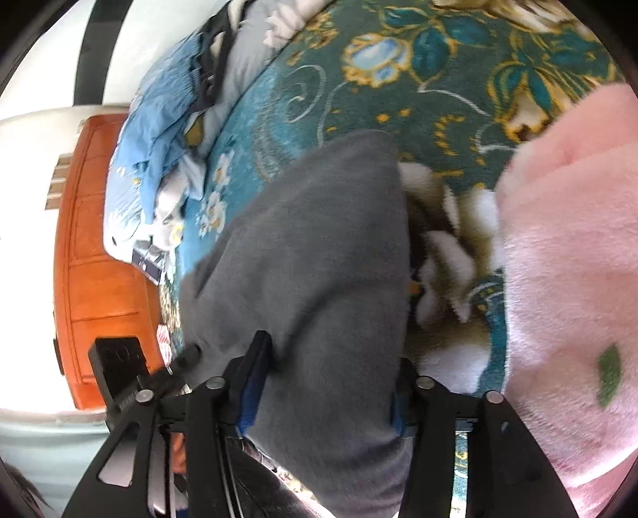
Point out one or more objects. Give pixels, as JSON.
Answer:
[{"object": "orange wooden cabinet", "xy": [100, 259]}, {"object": "pink fleece garment", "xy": [570, 279]}]

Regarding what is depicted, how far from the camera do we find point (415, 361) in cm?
15.5

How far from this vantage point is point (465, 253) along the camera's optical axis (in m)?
0.128

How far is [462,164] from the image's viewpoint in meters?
0.120

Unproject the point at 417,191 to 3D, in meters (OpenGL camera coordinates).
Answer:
(0.065, 0.057, -0.146)

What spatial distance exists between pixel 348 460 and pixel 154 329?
1.174 m

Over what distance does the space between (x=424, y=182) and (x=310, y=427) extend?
15.6 centimetres

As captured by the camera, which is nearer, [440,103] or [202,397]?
[202,397]

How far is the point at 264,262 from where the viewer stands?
0.456 ft

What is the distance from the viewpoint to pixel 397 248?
11.6 cm

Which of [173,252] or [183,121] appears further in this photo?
[173,252]

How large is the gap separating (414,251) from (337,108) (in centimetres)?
14.9

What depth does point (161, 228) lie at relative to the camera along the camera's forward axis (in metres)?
0.558

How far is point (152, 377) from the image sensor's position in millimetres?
184

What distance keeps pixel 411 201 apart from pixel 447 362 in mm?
110

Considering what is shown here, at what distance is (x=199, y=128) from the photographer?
1.184 feet

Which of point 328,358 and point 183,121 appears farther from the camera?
point 183,121

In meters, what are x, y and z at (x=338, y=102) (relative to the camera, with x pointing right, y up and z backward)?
(0.018, 0.162, -0.186)
